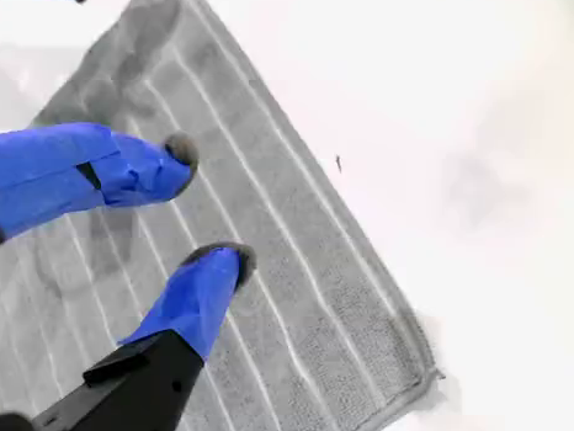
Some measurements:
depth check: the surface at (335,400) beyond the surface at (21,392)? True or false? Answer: false
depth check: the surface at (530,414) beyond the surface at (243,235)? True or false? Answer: false
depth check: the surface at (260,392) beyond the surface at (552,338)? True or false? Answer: true
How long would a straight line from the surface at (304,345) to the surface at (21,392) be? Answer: 19.7cm
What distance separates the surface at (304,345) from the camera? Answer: 24.9cm
